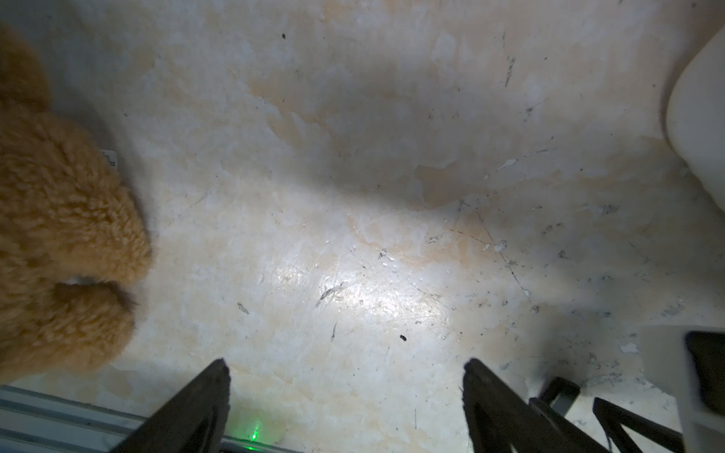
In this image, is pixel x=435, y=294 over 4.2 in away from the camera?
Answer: Yes
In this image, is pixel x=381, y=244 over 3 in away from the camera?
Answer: Yes
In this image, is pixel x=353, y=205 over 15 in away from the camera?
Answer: No
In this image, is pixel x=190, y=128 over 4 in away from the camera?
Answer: Yes
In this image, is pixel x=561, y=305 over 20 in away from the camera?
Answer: No
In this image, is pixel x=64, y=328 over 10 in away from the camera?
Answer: No
